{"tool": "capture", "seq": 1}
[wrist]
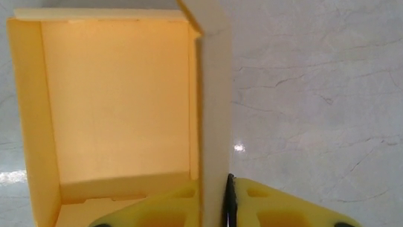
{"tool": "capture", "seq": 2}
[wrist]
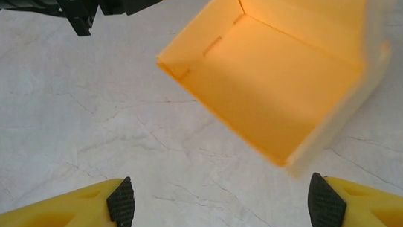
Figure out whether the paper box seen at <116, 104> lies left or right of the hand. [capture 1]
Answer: left
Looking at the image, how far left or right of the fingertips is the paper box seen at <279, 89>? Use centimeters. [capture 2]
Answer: 5.4 centimeters right
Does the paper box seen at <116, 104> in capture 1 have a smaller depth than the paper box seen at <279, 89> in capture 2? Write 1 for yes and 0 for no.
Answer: 1
